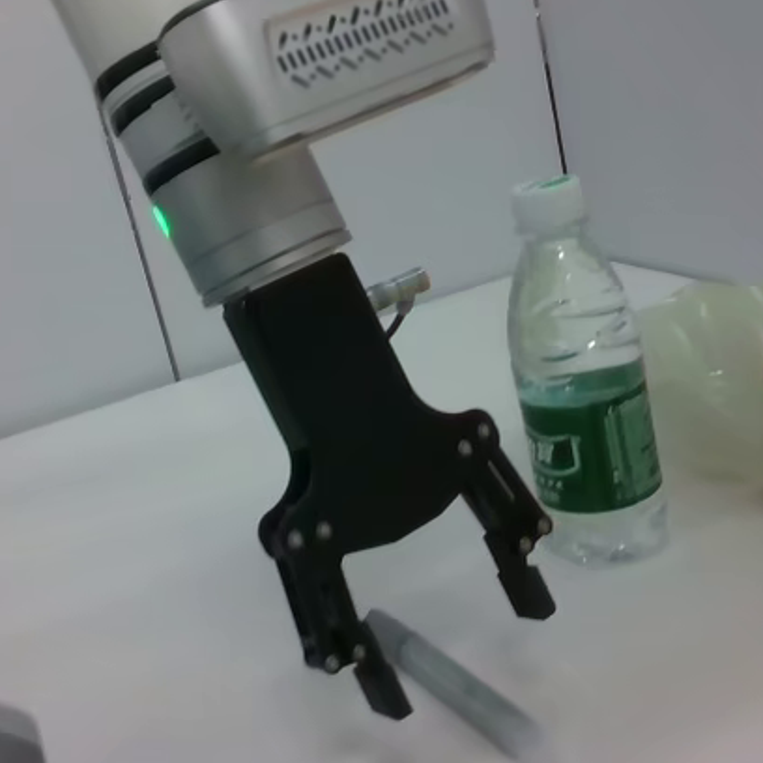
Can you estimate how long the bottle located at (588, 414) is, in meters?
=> 0.182 m
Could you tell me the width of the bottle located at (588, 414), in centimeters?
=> 5.9 cm
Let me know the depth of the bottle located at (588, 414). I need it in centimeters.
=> 51.2 cm
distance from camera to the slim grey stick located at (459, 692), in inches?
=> 17.6 in
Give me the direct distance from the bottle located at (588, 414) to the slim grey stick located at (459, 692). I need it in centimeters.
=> 13.8 cm
